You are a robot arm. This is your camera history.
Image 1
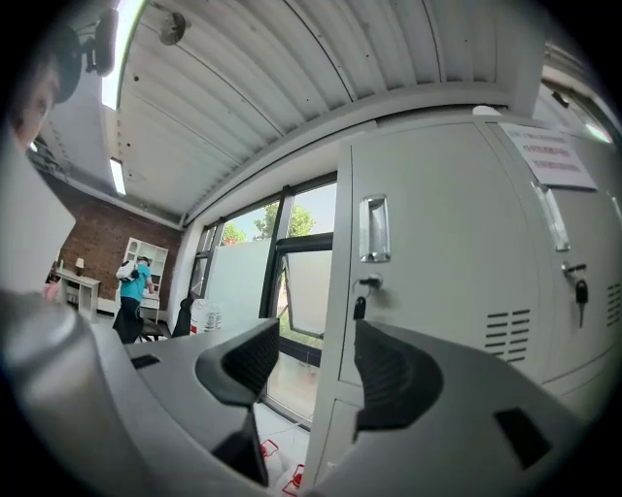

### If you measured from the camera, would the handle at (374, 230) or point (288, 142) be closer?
handle at (374, 230)

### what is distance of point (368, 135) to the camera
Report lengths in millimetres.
260

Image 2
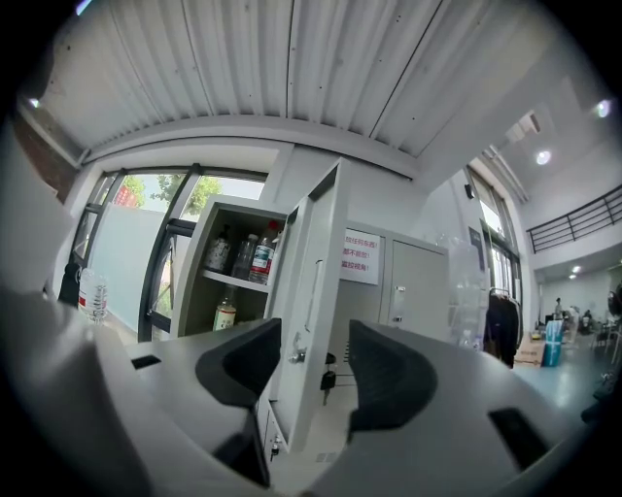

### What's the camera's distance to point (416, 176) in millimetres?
1100

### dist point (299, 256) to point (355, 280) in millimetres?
204

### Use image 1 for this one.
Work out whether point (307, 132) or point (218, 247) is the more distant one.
point (218, 247)

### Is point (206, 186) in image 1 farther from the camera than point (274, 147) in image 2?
yes

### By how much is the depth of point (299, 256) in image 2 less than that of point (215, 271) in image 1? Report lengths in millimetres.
1914

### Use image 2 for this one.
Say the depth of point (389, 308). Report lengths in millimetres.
384

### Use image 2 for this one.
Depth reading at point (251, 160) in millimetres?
1147

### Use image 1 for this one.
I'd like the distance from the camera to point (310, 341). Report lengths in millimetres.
1166

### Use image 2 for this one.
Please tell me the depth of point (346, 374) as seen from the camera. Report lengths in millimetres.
323

